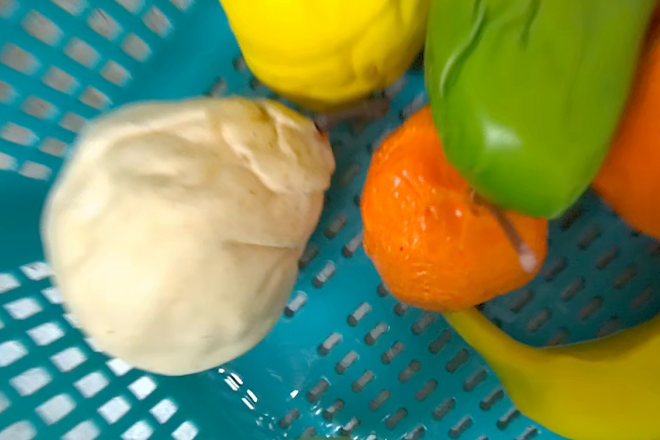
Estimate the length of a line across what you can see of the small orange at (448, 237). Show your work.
Physical span ≈ 5.2 cm
Edge pixels: (371, 163), (505, 292)
Span in pixels = √((505 − 371)² + (292 − 163)²) = 186 px
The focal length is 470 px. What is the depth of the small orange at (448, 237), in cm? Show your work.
Depth = focal length × physical span ÷ span in pixels = 470 × 5.2 ÷ 186 = 13.1 cm
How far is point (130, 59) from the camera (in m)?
0.157
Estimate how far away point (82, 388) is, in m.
0.153
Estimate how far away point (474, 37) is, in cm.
9.4
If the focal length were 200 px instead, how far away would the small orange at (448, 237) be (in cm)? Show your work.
Depth = focal length × physical span ÷ span in pixels = 200 × 5.2 ÷ 186 = 5.6 cm
